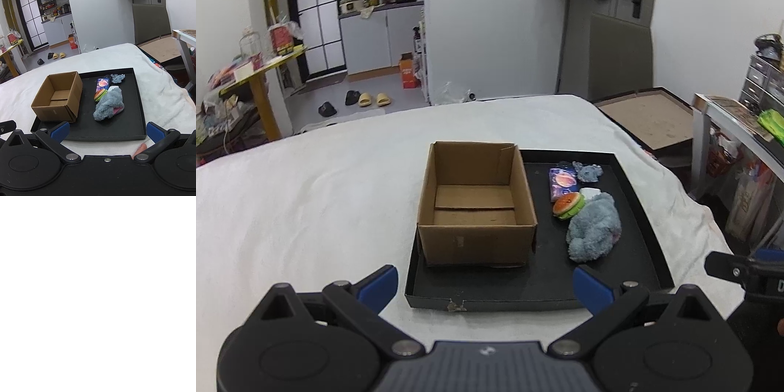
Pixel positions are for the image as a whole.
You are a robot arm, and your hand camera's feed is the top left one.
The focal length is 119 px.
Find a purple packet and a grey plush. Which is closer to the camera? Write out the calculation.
Purple packet: at (102, 84), depth ≈ 50.0 cm
Grey plush: at (109, 105), depth ≈ 37.3 cm
Compare the depths: 37.3 < 50.0
Answer: grey plush
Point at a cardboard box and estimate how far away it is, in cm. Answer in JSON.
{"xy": [58, 98], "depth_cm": 50.0}
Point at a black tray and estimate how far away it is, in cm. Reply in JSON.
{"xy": [138, 100], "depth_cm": 45.0}
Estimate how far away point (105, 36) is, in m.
1.690
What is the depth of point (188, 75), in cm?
62.6
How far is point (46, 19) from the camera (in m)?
2.106
